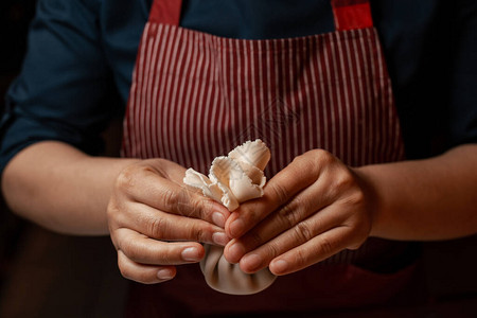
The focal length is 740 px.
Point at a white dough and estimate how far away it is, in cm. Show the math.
Pixel: (232, 193)
Edges: (231, 294), (237, 146)
Size in pixels = sqrt((237 - 231)^2 + (294 - 146)^2) = 148 px
Real size ≈ 10.0 cm
Depth = focal length * real size / size in pixels = 740 * 10.0 / 148 = 50.0 cm
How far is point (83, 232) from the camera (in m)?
0.671
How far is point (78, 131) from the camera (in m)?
0.731
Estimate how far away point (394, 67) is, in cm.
65.9
